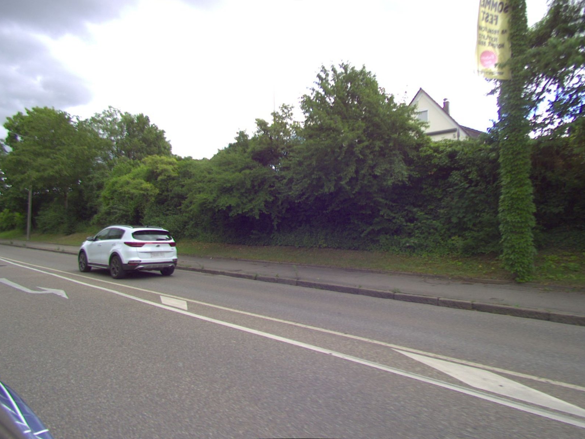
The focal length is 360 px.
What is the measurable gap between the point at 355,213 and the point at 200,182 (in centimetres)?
735

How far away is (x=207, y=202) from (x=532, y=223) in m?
12.4

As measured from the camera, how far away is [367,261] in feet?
41.1

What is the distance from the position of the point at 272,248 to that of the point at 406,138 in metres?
7.41

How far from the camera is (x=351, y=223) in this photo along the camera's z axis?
17.1m

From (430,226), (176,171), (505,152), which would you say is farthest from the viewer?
(176,171)

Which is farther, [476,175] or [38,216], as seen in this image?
[38,216]

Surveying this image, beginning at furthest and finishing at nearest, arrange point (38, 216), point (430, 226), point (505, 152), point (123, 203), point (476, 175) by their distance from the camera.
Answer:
point (38, 216) → point (123, 203) → point (430, 226) → point (476, 175) → point (505, 152)

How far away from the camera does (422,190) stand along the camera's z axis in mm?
13489

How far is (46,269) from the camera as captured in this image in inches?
524

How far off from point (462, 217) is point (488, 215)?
1136 mm

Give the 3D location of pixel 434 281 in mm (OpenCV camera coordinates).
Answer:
(3743, 1582, 9494)

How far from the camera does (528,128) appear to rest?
8.89 meters

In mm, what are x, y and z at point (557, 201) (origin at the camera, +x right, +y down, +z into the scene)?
(7669, -524, 10382)

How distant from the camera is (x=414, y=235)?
13.5 m

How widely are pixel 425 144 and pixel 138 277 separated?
1044 cm

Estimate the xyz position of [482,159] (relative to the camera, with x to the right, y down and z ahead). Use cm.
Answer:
(601, -184, 1143)

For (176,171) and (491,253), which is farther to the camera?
(176,171)

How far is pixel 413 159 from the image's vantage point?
43.4 ft

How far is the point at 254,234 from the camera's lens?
18.4 metres

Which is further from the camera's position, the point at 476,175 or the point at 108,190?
the point at 108,190

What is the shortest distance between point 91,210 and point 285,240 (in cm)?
2764

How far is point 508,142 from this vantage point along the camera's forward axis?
436 inches
